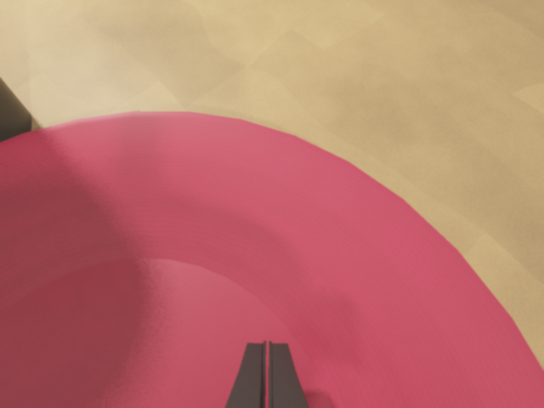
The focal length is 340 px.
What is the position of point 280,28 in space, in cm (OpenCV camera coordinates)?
(0.4, -9.1, 17.7)

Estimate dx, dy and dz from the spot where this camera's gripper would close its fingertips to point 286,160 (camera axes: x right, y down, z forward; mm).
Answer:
(6, -57, 19)

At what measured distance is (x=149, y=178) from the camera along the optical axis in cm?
12.4

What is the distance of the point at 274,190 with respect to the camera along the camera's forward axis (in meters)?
0.116

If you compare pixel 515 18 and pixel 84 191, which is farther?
pixel 515 18

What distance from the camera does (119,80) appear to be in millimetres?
168

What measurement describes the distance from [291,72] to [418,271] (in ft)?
0.361

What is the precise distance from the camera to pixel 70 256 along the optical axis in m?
0.122

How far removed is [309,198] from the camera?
4.41 inches

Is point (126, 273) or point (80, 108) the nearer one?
point (126, 273)

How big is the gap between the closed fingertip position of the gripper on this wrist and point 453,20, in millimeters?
180

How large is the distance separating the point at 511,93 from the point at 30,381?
212 millimetres

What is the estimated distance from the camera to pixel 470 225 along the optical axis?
4.85 inches

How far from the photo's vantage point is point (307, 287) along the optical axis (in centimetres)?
10.9

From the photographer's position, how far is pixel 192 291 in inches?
4.53

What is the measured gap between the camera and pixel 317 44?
0.169 m

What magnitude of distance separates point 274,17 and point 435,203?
128mm

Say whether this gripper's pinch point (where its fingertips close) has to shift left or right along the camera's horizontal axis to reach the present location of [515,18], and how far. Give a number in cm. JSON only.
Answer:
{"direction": "right", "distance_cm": 12.2}

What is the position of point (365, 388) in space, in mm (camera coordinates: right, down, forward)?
(26, 52, 96)

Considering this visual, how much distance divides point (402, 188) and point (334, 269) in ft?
0.157

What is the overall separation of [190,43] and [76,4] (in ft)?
0.267

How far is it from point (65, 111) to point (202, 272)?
0.109m

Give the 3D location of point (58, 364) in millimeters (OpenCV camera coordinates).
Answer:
(-68, 51, 108)
